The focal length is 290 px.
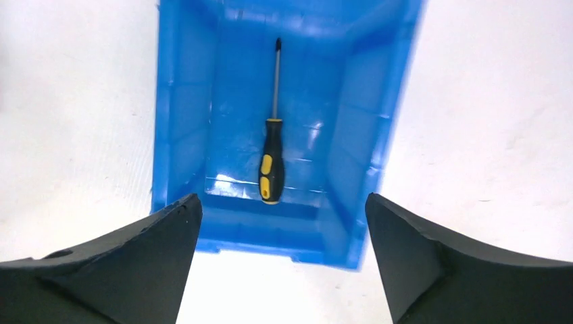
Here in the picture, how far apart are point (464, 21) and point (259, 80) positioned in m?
0.204

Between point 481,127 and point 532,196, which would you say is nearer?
point 481,127

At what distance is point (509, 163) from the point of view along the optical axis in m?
0.318

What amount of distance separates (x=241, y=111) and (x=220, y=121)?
0.077ft

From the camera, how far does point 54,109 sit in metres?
0.280

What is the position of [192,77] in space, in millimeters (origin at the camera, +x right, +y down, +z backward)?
(-70, -65, -216)

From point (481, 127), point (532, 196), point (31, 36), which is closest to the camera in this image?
point (31, 36)

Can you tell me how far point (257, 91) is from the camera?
284 millimetres

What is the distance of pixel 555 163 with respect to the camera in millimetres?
321

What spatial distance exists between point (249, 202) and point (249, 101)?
106 mm

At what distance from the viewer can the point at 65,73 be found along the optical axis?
0.890 ft

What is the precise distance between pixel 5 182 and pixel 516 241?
0.571m

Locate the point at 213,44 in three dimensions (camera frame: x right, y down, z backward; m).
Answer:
(-0.065, -0.106, -0.258)

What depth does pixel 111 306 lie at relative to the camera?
7.4 cm

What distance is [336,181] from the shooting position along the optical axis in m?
0.274

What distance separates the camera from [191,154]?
24.0 cm

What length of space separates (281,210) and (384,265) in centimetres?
19.4

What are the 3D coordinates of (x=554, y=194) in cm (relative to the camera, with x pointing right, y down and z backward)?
(30.7, 3.4, -33.1)

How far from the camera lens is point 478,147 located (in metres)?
0.311

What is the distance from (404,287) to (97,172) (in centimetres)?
30.8

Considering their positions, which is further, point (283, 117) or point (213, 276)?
point (213, 276)

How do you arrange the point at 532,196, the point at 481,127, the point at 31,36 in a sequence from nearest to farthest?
the point at 31,36 < the point at 481,127 < the point at 532,196
